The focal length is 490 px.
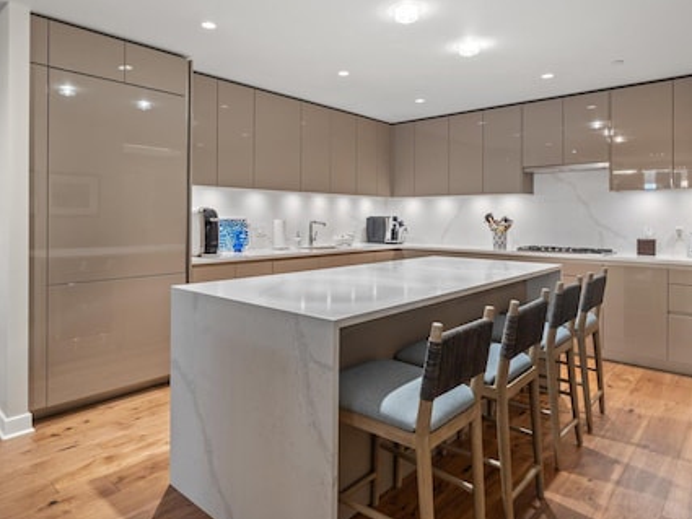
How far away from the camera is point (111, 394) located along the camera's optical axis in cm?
329

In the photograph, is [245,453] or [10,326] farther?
[10,326]

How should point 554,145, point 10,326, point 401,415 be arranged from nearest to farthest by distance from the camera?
point 401,415 → point 10,326 → point 554,145

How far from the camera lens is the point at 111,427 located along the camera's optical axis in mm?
2892

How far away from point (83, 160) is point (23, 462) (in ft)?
5.69

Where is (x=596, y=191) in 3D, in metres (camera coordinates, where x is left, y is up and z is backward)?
(-2.46, 0.69, -4.99)

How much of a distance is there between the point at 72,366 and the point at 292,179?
2.60 metres

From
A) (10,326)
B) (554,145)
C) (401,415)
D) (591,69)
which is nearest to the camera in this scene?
(401,415)

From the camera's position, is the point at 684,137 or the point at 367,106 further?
the point at 367,106

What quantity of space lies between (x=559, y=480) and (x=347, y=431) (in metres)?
1.15

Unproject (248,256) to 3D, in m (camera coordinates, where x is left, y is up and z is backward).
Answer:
(0.85, 0.04, -4.14)

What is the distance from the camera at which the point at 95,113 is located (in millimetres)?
2964

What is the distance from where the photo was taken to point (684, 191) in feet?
14.8

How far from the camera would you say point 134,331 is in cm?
331

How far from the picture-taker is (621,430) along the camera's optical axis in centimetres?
309

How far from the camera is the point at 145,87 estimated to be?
3.23 meters

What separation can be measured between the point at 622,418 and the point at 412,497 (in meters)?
1.73

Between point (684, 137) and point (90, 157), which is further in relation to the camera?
point (684, 137)

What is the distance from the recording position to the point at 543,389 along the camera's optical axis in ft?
11.5

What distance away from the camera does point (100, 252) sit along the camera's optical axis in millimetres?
3066

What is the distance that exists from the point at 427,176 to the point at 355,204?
949mm

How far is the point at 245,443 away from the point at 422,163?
4.56 m

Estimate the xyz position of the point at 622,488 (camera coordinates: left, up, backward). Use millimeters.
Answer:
(-1268, -1052, -2438)
